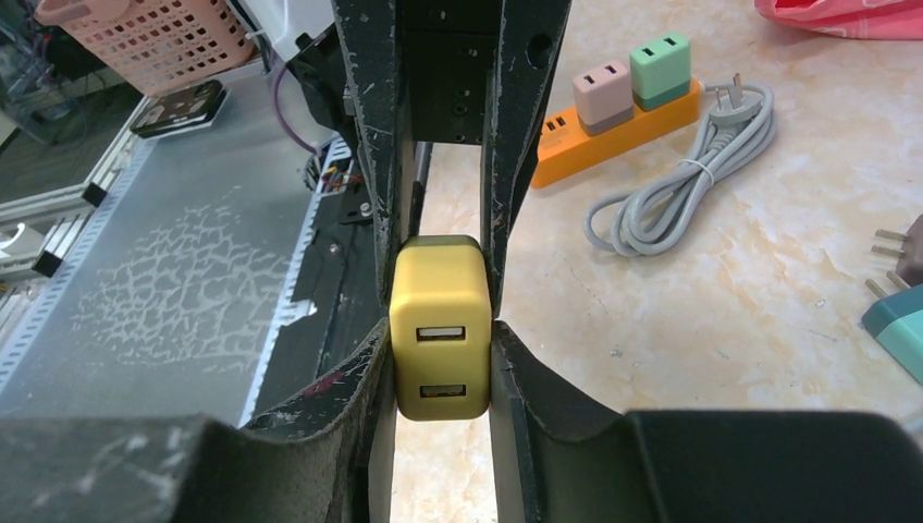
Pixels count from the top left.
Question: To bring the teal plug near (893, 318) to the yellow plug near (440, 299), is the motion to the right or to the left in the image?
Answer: Left

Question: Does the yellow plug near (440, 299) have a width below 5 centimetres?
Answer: Yep

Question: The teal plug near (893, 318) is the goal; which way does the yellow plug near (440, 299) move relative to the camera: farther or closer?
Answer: Farther

